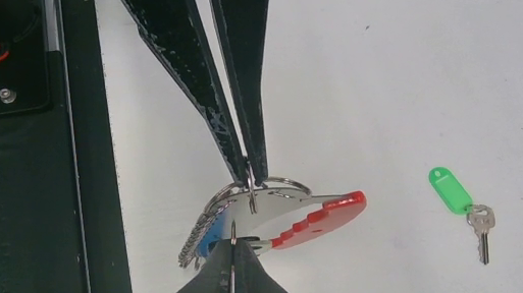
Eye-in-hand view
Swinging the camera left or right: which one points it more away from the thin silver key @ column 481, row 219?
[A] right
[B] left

[B] left

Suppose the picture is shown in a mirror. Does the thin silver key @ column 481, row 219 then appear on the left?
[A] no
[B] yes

[B] yes

